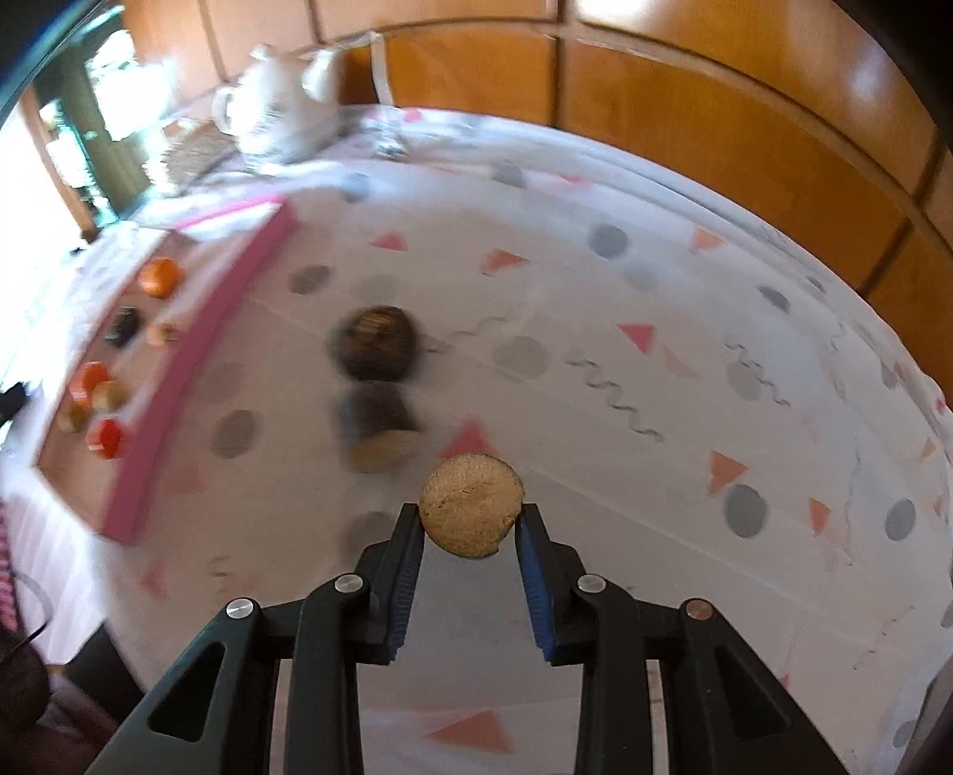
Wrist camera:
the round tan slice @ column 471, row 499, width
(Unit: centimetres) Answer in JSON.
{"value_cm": 3.0}
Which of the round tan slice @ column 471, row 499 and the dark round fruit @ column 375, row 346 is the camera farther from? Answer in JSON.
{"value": "dark round fruit"}
